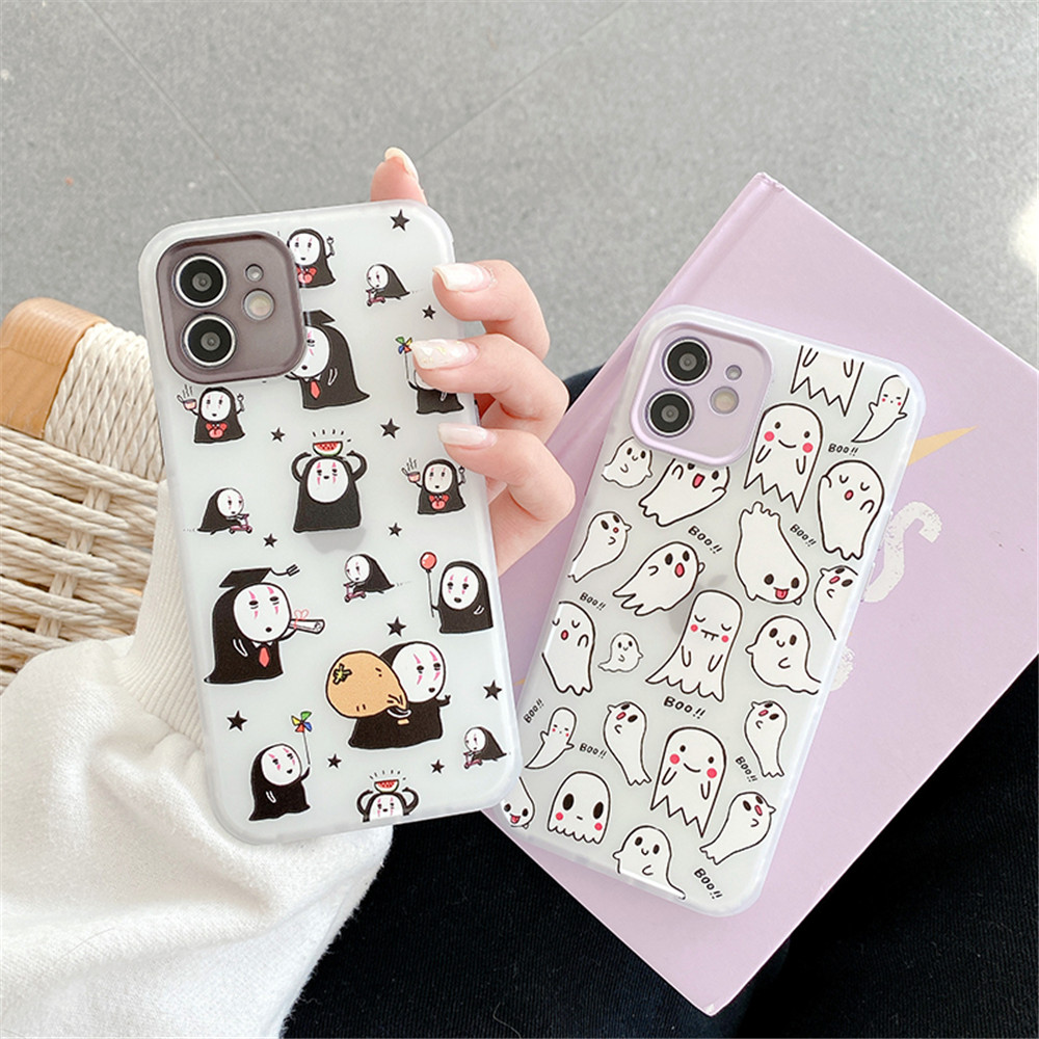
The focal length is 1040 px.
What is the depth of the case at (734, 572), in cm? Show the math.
Edges: (794, 335), (612, 876)
True size ≈ 15.2 cm
Size in pixels = √((794 − 612)² + (876 − 335)²) = 571 px
Distance = focal length × true size / size in pixels = 1040 × 15.2 / 571 = 27.7 cm
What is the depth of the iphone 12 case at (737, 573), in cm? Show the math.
Edges: (795, 335), (611, 875)
True size ≈ 15.2 cm
Size in pixels = √((795 − 611)² + (875 − 335)²) = 570 px
Distance = focal length × true size / size in pixels = 1040 × 15.2 / 570 = 27.7 cm
